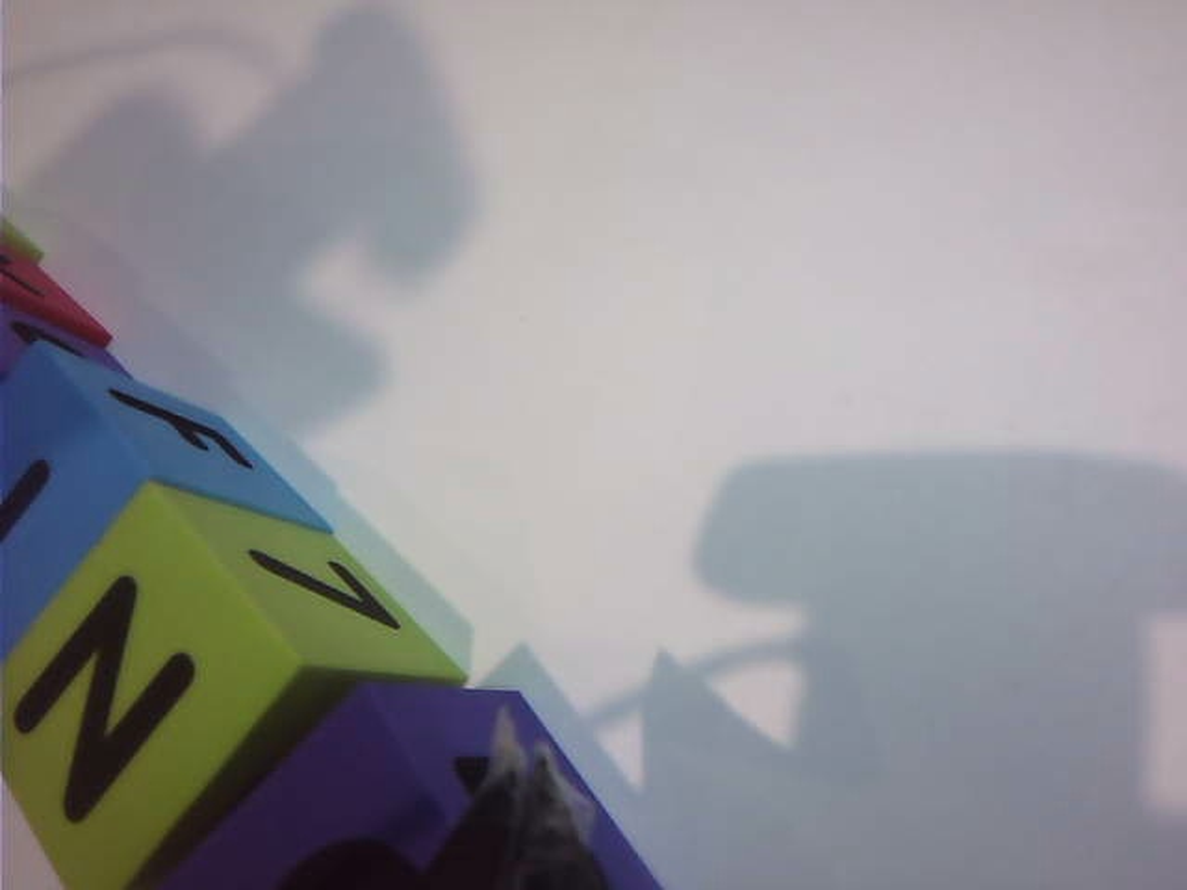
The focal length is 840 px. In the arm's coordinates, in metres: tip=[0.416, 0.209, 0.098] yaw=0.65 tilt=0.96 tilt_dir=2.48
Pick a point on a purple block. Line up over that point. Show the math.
Purple block: pixel (370, 798)
Where the gripper would land: (677, 770)
Gap right in the picture ≈ -0.029 m
Gap up in the picture ≈ -0.004 m
Picture right, in the arm's axes = (cos(yaw), sin(yaw)) = (cos(0.65), sin(0.65)) = (0.796, 0.605)
Picture up, in the arm's axes = (-sin(yaw), cos(yaw)) = (-0.605, 0.796)
Move = gap right × picture right + gap up × picture up = -0.029 × (0.796, 0.605) + (-0.004) × (-0.605, 0.796) = (-0.021, -0.021) m
Goal = tip + move = (0.416, 0.209) + (-0.021, -0.021) = (0.395, 0.188) m
Distance to move = √((-0.021)² + (-0.021)²) = 0.030 m
Lined up before moving (within 0.02 m)? 0.030 ≥ 0.02, so no
